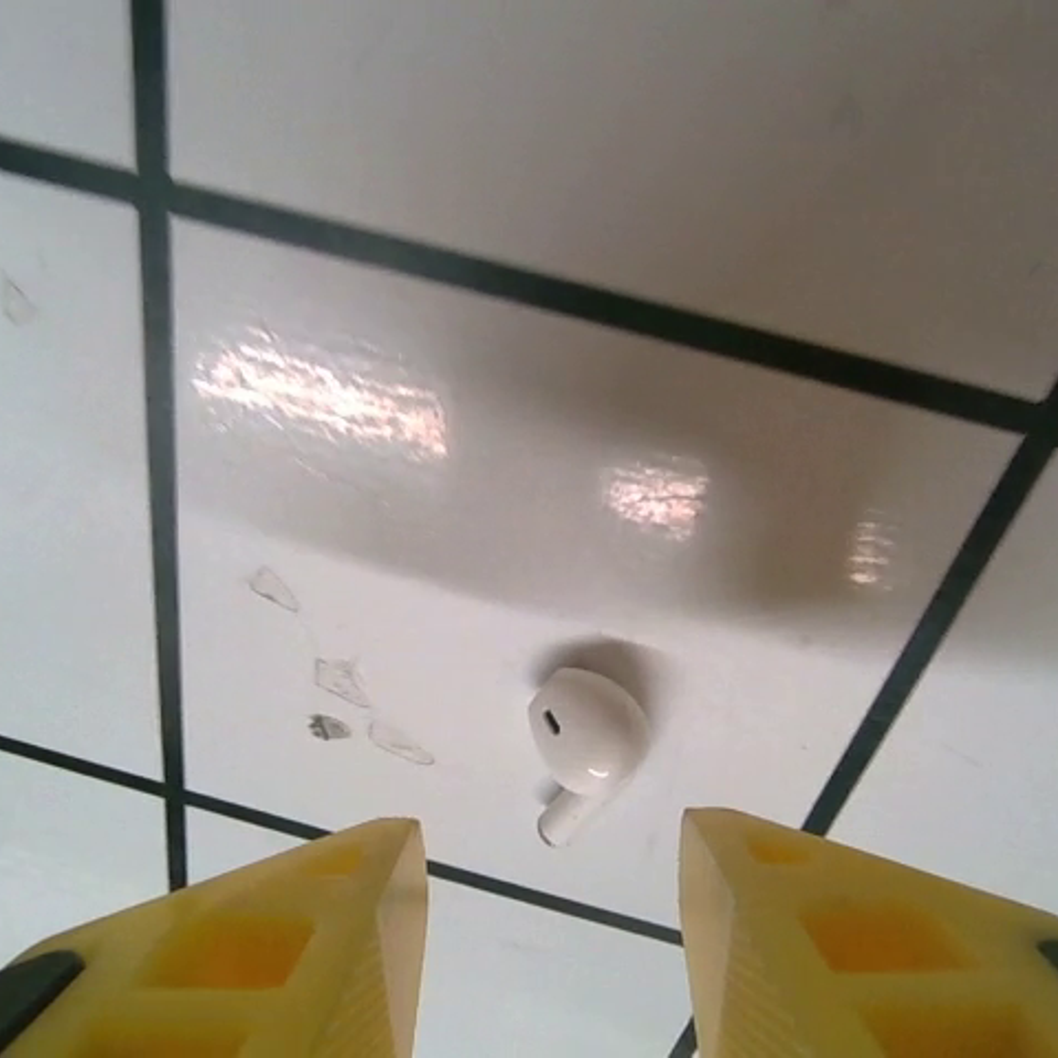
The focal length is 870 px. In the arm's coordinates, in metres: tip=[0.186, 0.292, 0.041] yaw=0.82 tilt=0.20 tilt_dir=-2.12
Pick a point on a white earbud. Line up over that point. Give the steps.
White earbud: at (587, 721)
Spot straight below the gripper: (582, 717)
Gap right in the image: about 0.001 m
Gap up in the image: about 0.000 m
Image right, in the arm's axes = (cos(yaw), sin(yaw)) = (cos(0.82), sin(0.82)) = (0.682, 0.731)
Image up, in the arm's axes = (-sin(yaw), cos(yaw)) = (-0.731, 0.682)
Move = gap right * image right + gap up * image up = 0.001 * (0.682, 0.731) + 0.000 * (-0.731, 0.682) = (0.001, 0.001) m
Target = tip + move = (0.186, 0.292) + (0.001, 0.001) = (0.187, 0.293) m
Distance to move = sqrt(0.001^2 + 0.001^2) = 0.001 m
Lined up before the move (within 0.02 m)? 0.001 < 0.02, so yes
